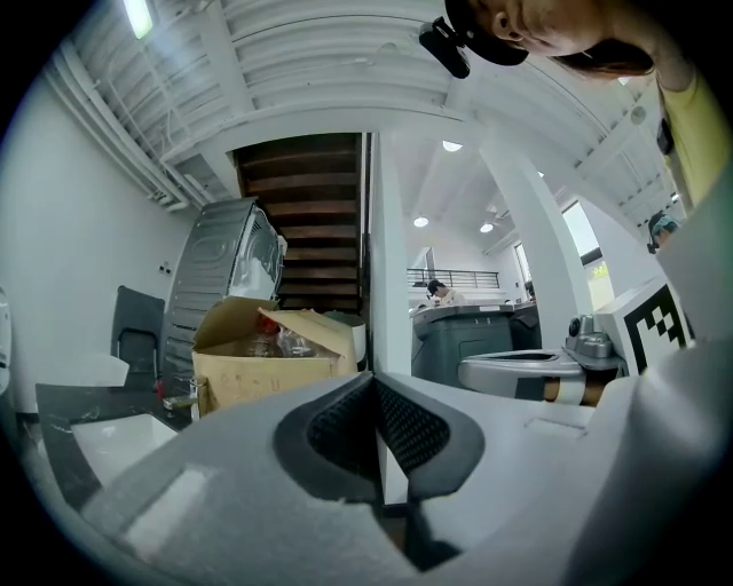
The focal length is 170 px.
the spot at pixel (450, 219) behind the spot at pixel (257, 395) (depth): 533cm.
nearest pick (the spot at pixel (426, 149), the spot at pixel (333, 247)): The spot at pixel (333, 247).
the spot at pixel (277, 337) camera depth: 70cm.
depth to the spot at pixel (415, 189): 464cm.
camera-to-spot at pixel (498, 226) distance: 565cm.
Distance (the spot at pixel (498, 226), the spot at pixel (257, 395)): 811cm.
